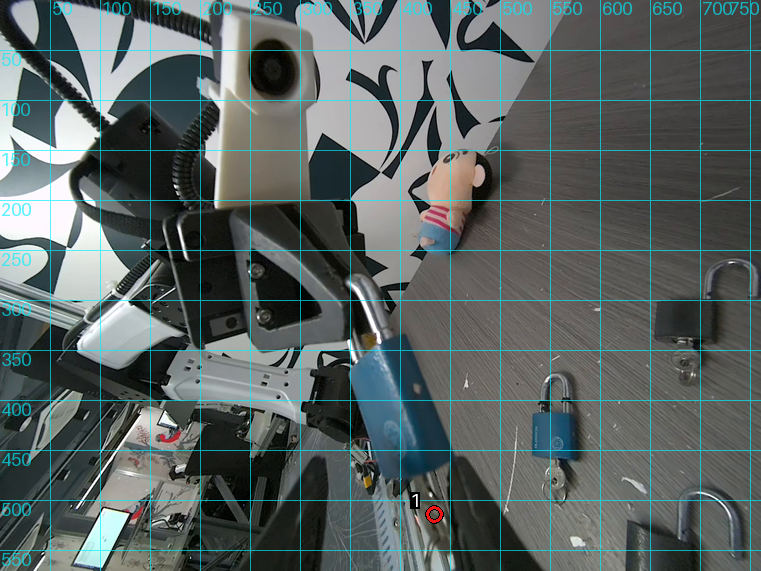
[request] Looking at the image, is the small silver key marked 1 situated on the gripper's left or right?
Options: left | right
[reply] right
